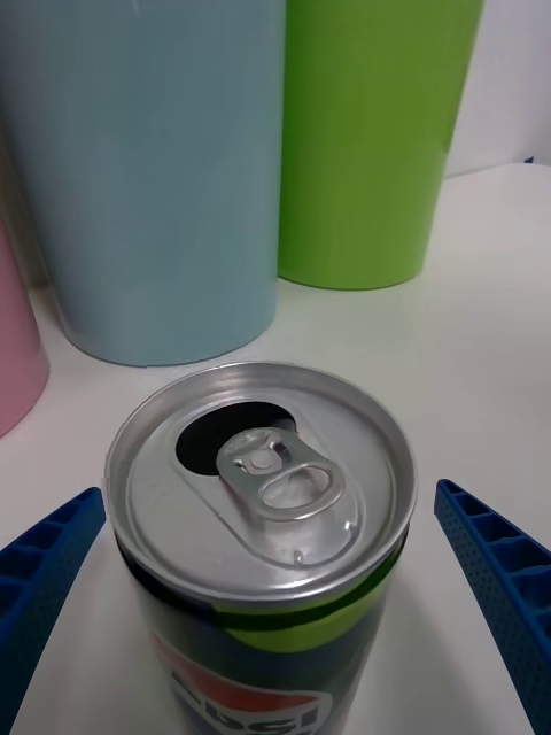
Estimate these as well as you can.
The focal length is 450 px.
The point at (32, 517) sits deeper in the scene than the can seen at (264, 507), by 12 centimetres.
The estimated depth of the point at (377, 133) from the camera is 28 centimetres.
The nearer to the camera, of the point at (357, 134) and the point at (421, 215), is the point at (357, 134).
